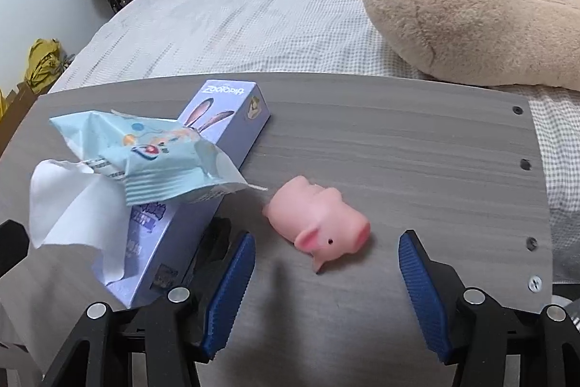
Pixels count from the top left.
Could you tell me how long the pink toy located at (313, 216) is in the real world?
Around 1.7 inches
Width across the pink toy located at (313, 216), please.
Around 1.1 inches
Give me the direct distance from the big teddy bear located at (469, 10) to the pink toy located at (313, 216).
Around 9.0 inches
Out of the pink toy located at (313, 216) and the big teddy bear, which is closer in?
The pink toy
